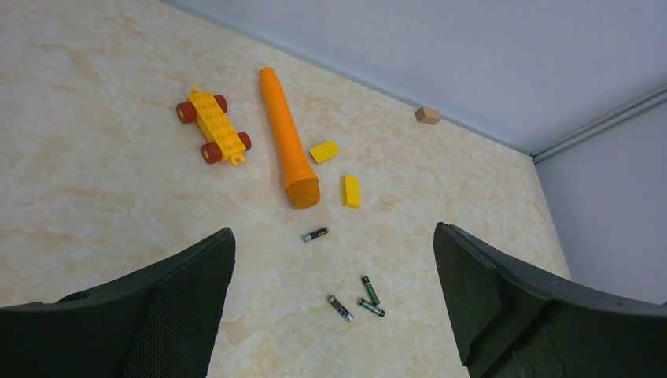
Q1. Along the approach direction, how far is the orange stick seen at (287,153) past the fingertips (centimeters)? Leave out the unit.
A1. 26.5

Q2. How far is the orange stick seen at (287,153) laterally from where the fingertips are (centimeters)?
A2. left: 7.3

